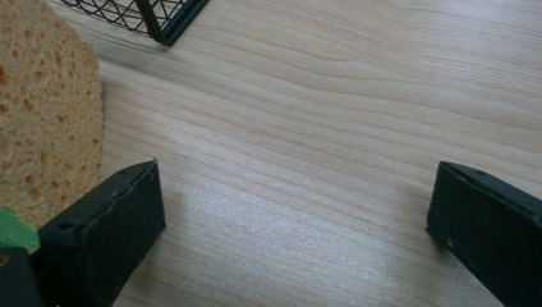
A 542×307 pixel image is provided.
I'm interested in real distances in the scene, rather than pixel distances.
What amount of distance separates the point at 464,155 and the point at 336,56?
0.223 ft

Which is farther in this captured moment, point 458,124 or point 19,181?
point 458,124

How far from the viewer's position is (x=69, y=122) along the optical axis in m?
0.09

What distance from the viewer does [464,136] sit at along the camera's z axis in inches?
4.36

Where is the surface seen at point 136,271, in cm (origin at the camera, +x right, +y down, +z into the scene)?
(-4.3, 3.8, 8.9)

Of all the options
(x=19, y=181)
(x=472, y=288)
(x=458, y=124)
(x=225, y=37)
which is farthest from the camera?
(x=225, y=37)

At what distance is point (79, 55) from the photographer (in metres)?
0.10

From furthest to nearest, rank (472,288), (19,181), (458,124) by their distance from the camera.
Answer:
(458,124), (472,288), (19,181)

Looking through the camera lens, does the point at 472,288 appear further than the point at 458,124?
No

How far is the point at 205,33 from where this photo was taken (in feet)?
0.45

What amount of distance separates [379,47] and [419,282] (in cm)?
10.2

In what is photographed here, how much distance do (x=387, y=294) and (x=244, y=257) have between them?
0.05 meters

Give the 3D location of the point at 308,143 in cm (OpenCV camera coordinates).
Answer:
(1.5, -0.4, 11.0)

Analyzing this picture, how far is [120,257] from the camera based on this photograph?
65 millimetres

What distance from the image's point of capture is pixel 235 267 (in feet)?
0.29

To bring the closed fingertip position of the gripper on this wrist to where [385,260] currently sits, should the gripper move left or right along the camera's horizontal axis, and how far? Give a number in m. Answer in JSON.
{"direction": "right", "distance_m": 0.029}

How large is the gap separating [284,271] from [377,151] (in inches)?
2.24

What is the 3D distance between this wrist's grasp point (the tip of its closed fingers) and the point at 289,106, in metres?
0.03

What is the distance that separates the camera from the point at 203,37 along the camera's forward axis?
5.40 inches

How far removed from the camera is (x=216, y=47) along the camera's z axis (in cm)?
13.4

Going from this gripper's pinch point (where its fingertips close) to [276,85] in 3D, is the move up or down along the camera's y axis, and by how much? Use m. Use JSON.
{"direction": "up", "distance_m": 0.037}

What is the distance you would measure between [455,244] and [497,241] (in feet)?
0.04

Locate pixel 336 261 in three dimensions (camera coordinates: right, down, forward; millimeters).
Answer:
(22, 35, 90)

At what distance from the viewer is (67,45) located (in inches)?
3.66

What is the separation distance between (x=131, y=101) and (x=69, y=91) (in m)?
0.03

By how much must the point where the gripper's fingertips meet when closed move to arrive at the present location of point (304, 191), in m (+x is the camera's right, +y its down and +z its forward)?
(0.004, 0.007, -0.012)

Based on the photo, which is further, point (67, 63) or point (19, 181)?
point (67, 63)
